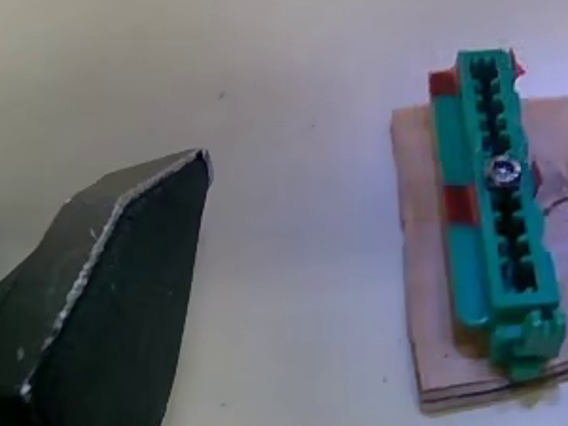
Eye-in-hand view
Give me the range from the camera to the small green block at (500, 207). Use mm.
Somewhere near 95 millimetres.
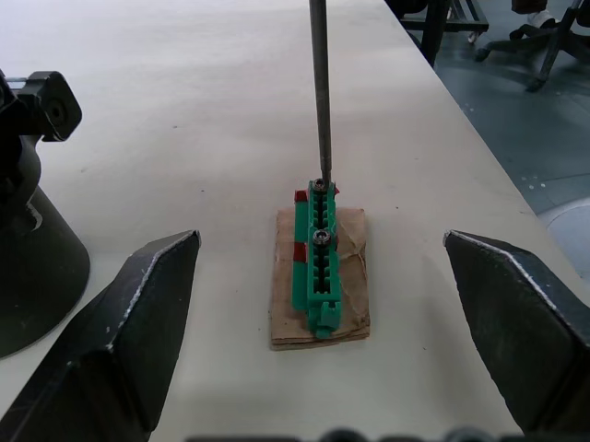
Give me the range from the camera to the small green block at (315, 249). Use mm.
Somewhere near 100 millimetres.
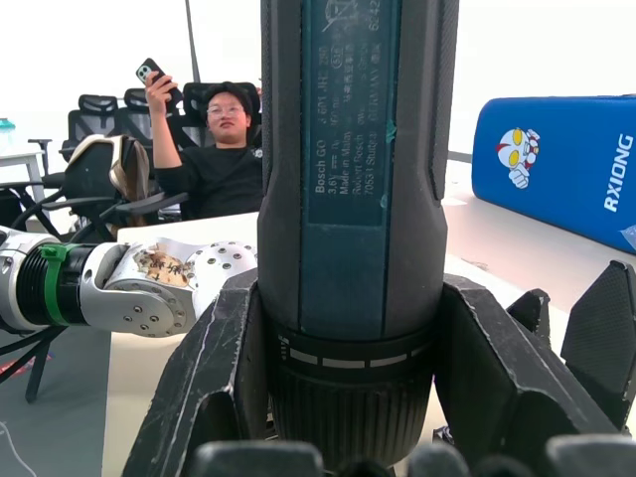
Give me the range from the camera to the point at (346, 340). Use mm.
Somewhere near 69 millimetres.
